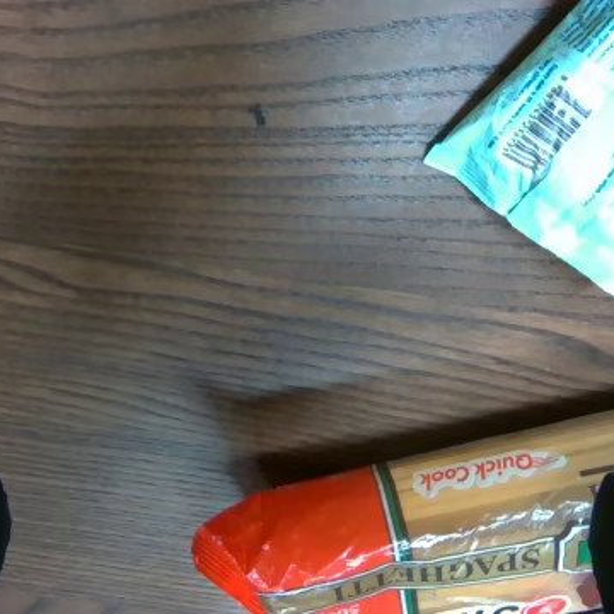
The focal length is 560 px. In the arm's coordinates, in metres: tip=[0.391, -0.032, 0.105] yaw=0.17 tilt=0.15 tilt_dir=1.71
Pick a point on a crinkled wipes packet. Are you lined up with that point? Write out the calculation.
Crinkled wipes packet: pixel (601, 147)
Spot straight below the gripper: (286, 307)
Offset right in the picture: about 0.089 m
Offset up in the picture: about 0.059 m
Picture right, in the arm's axes = (cos(yaw), sin(yaw)) = (cos(0.17), sin(0.17)) = (0.986, 0.169)
Picture up, in the arm's axes = (-sin(yaw), cos(yaw)) = (-0.169, 0.986)
Move = offset right * picture right + offset up * picture up = 0.089 * (0.986, 0.169) + 0.059 * (-0.169, 0.986) = (0.078, 0.073) m
New position = tip + move = (0.391, -0.032) + (0.078, 0.073) = (0.469, 0.041) m
Length of the move = sqrt(0.078^2 + 0.073^2) = 0.107 m
Lined up (within 0.02 m)? 0.107 >= 0.02, so no
